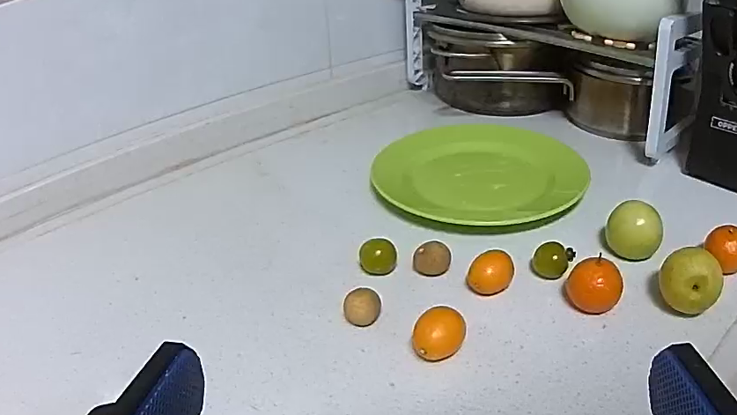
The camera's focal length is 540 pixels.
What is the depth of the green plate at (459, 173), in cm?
54.7
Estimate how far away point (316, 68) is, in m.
0.732
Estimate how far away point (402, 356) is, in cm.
35.0
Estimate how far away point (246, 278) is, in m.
0.427
